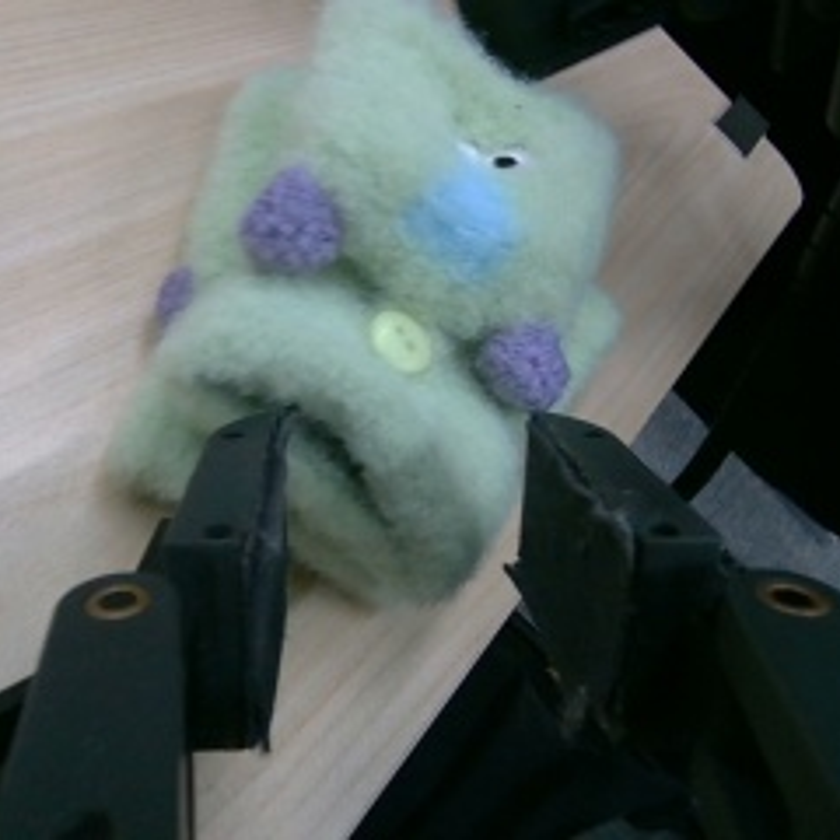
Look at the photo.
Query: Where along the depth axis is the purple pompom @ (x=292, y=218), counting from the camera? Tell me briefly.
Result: From the lens, the purple pompom @ (x=292, y=218) is about 11.9 centimetres away.
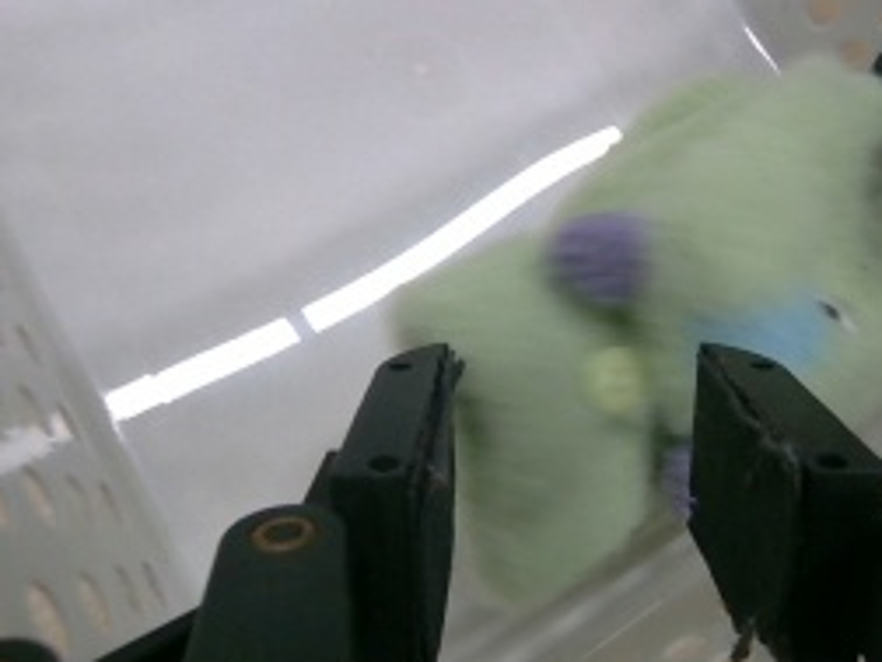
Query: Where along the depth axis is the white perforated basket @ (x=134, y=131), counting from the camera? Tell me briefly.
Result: From the lens, the white perforated basket @ (x=134, y=131) is about 16.1 centimetres away.
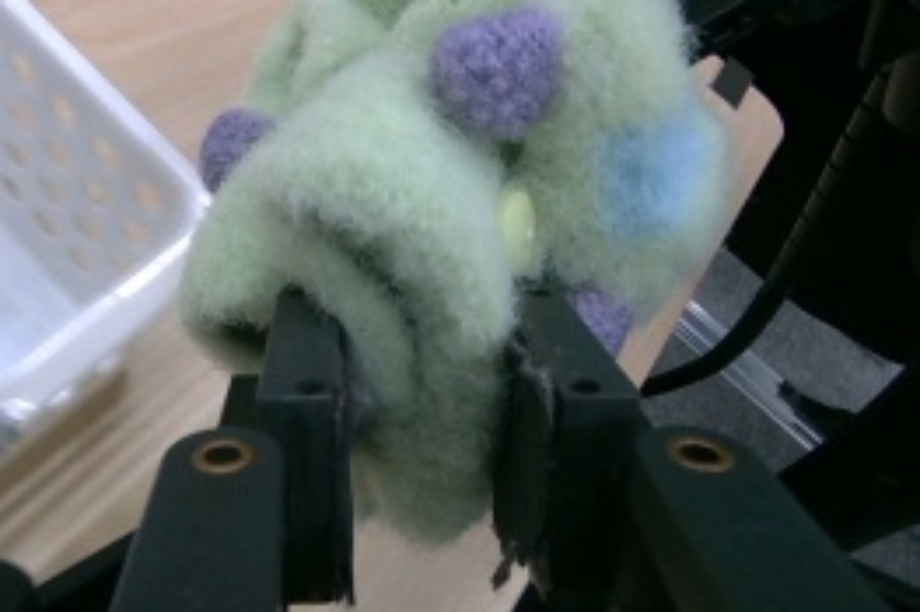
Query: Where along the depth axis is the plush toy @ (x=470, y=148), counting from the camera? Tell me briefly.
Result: From the lens, the plush toy @ (x=470, y=148) is about 9.1 centimetres away.
